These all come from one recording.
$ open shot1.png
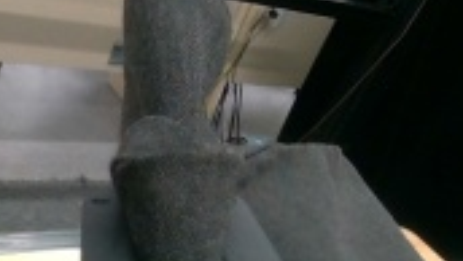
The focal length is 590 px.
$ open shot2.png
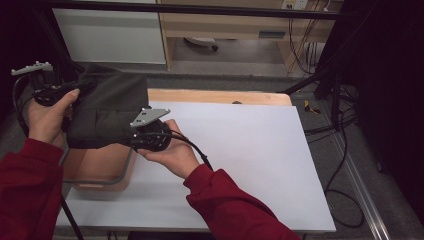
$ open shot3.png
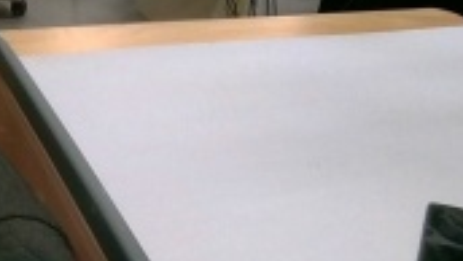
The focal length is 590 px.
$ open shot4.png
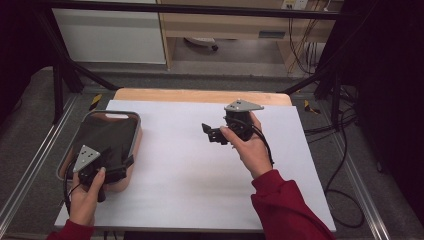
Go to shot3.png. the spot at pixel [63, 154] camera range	0.5 ft
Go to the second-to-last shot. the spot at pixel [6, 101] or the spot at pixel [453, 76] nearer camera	the spot at pixel [6, 101]
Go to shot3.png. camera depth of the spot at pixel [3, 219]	0.4 ft
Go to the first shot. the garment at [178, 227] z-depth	0.3 ft
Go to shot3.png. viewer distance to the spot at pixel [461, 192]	1.2 ft
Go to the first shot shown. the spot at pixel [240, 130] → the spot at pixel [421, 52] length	2.6 ft
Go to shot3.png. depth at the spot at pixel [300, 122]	1.4 ft
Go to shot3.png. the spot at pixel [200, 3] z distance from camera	6.3 ft
